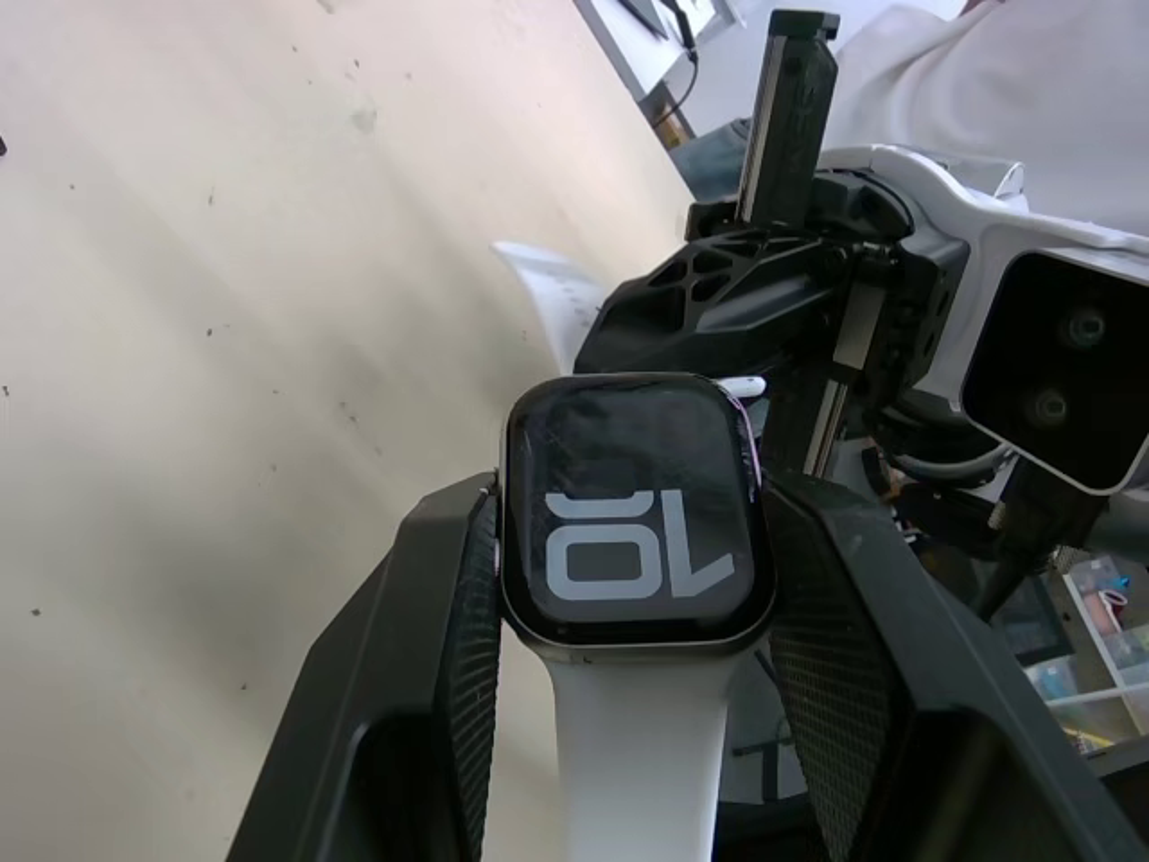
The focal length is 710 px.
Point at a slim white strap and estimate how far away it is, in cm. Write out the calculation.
Position in the image: (640, 726)
Edge pixels: (559, 762), (720, 759)
Size in pixels = √((720 - 559)² + (762 - 759)²) = 161 px
True size ≈ 2.1 cm
Depth = focal length × true size / size in pixels = 710 × 2.1 / 161 = 9.3 cm
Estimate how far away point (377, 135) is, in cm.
25.0
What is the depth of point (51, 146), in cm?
15.5
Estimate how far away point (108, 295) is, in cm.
15.2
